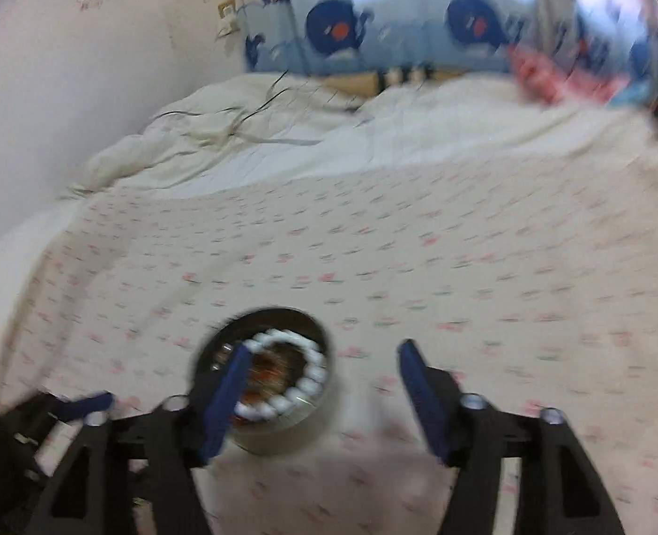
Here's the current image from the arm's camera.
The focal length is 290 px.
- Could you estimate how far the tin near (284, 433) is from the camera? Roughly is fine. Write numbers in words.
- fourteen centimetres
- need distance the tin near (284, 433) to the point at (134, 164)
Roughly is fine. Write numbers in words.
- seventy-two centimetres
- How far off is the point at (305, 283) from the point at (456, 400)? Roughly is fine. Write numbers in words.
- twenty-one centimetres
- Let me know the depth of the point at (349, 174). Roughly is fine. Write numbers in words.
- forty-four centimetres
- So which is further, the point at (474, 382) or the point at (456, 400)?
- the point at (474, 382)
